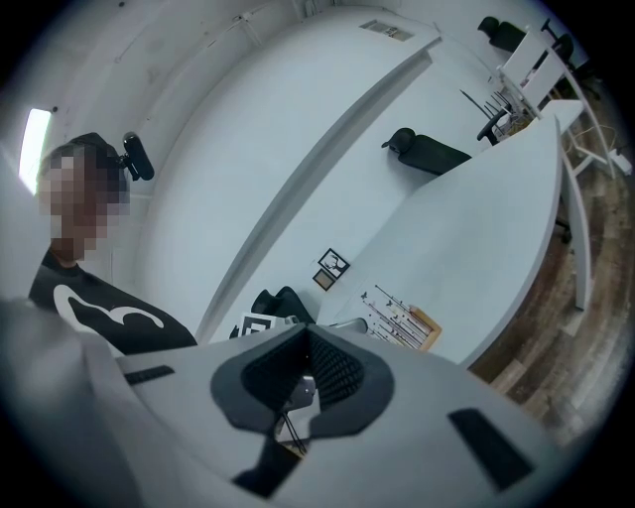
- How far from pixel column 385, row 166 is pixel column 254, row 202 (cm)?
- 98.0 centimeters
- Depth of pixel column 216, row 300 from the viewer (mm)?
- 1298 millimeters
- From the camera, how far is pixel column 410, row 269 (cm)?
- 38.6 centimeters
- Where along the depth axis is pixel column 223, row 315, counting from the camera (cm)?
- 139.3 centimeters
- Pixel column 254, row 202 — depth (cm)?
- 101.4 centimeters
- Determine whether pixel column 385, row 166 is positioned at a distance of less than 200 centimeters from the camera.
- yes
